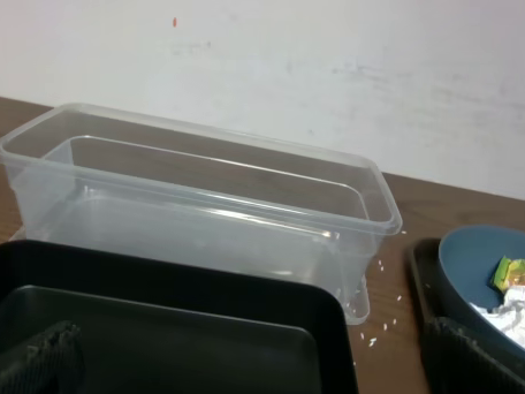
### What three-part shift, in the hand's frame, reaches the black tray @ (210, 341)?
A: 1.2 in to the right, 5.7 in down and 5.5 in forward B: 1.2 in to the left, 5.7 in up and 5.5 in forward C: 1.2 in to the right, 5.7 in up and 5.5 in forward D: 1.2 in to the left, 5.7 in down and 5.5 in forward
D

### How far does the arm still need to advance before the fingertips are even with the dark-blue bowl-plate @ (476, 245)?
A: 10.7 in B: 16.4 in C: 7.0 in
A

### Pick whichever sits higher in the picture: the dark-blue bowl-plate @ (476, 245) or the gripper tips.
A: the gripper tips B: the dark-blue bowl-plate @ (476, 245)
B

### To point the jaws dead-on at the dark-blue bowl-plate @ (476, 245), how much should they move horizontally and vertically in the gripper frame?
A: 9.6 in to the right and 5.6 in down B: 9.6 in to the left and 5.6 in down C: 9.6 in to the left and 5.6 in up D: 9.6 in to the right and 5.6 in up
A

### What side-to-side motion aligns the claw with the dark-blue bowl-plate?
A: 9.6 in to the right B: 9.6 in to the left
A

